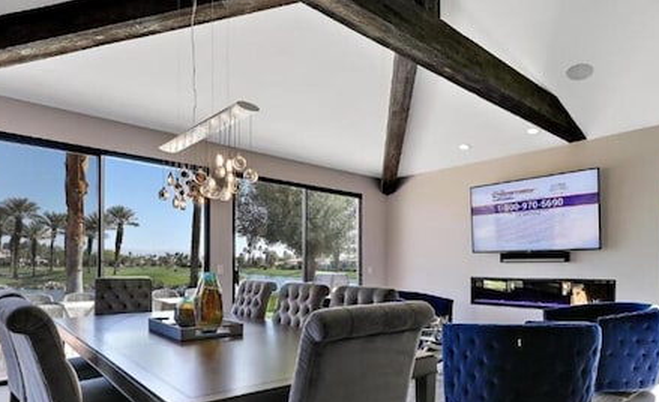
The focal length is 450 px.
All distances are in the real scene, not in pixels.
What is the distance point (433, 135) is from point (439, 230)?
1.64 m

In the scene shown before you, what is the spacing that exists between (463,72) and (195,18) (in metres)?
2.08

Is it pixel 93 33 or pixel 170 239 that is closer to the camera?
pixel 93 33

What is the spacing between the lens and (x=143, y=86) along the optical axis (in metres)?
4.53

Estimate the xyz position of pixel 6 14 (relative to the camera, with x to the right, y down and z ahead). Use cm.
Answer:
(-225, -129, 329)

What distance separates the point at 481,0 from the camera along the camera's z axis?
12.6ft

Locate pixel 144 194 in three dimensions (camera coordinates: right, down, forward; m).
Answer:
(-2.17, -0.07, 5.36)

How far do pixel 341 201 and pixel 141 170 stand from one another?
3.31 m

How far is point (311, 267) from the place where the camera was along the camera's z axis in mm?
7116

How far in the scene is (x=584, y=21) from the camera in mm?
3941

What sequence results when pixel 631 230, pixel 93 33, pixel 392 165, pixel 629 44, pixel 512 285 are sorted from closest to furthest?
pixel 93 33 → pixel 629 44 → pixel 631 230 → pixel 512 285 → pixel 392 165

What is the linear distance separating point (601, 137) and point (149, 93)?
5203 millimetres

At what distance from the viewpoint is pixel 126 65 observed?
4.18 meters

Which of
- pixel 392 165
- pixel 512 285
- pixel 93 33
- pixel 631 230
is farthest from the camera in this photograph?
pixel 392 165

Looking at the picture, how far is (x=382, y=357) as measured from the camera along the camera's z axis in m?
1.57

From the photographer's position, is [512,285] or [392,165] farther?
[392,165]

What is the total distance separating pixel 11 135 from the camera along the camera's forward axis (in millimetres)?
4508

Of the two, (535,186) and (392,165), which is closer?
(535,186)

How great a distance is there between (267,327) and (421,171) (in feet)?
16.6

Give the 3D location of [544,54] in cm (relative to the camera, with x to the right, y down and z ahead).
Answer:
(208, -140, 436)

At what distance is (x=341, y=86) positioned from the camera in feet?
16.6

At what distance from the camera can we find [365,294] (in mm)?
2946

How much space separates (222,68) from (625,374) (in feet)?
15.3
